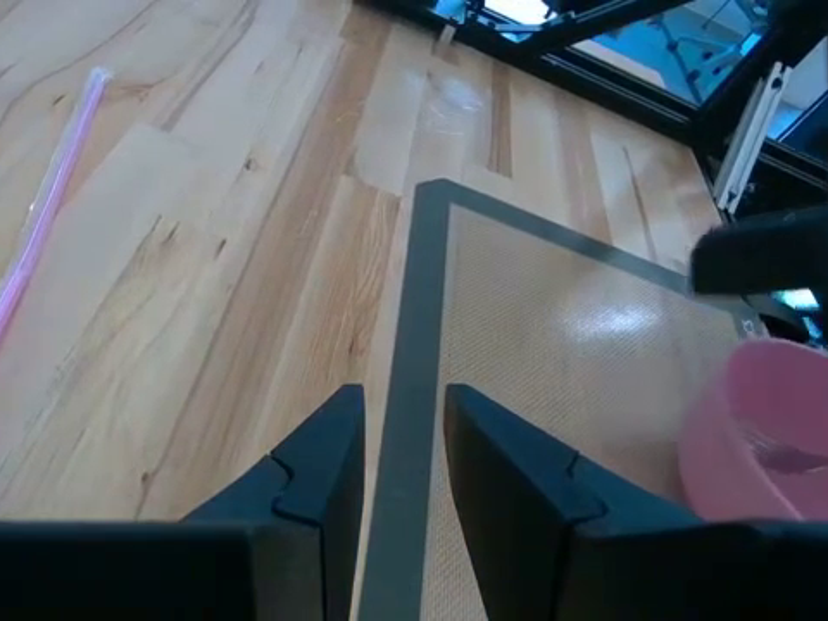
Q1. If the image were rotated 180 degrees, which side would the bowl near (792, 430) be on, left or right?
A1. left

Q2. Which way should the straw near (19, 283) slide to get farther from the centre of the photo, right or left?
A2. left

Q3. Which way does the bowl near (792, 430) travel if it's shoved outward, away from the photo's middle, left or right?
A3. right

